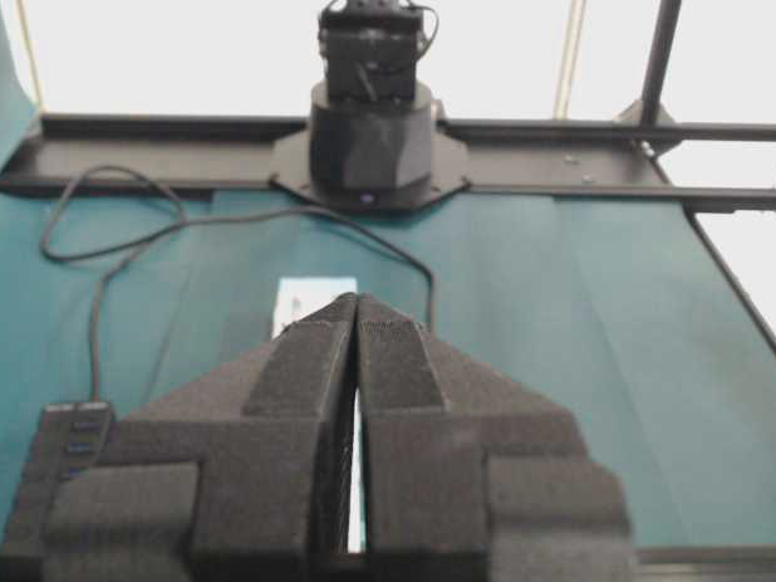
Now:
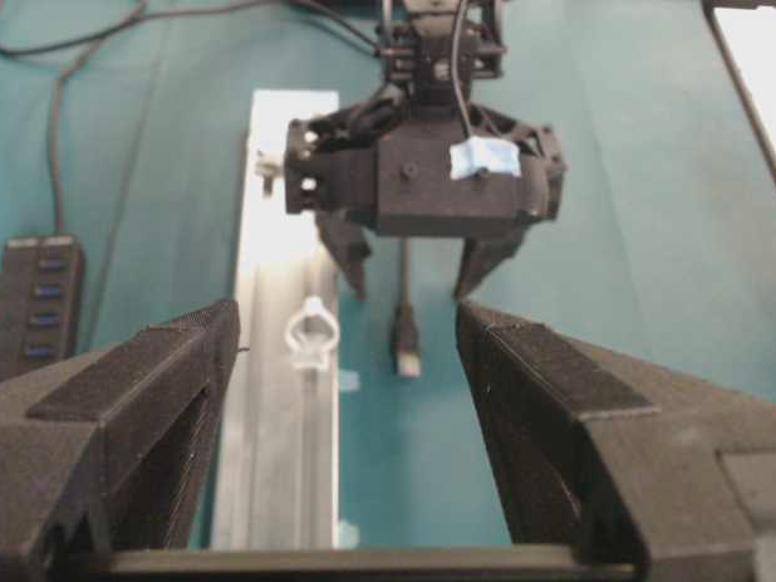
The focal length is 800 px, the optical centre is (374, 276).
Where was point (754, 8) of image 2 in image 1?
[732, 212]
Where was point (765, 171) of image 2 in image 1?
[761, 343]
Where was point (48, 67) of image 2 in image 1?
[93, 270]
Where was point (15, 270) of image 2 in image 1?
[51, 431]
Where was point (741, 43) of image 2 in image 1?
[723, 240]
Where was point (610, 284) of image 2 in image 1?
[624, 442]
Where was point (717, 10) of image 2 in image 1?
[699, 215]
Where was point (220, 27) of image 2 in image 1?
[250, 235]
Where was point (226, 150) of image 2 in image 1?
[253, 332]
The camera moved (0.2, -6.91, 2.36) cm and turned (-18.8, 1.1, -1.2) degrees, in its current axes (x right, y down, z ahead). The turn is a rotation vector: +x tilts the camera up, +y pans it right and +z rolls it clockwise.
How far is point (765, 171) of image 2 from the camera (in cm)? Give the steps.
Same point in image 1: (761, 343)
Lens distortion: small
Corrected for the turn = (761, 343) rotated by (18.8, -1.1, 1.2) degrees = (753, 85)
Parallax in y = 85 - 171 = -86 px
Pixels from centre = 85 - 276 = -191 px
Depth = (focal length * move down - pixels from centre * move ahead) / parallax = (800 * (-6.91) - (-191) * 2.36) / (-86) = (-5528 - (-450.76)) / (-86) = -5077.24 / (-86) = 59.0 cm
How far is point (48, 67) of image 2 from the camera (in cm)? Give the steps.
Same point in image 1: (93, 270)
Lens distortion: small
Corrected for the turn = (93, 270) rotated by (18.8, -1.1, 1.2) degrees = (61, -11)
Parallax in y = -11 - 67 = -78 px
Pixels from centre = -11 - 276 = -287 px
Depth = (focal length * move down - pixels from centre * move ahead) / parallax = (800 * (-6.91) - (-287) * 2.36) / (-78) = (-5528 - (-677.32)) / (-78) = -4850.68 / (-78) = 62.2 cm
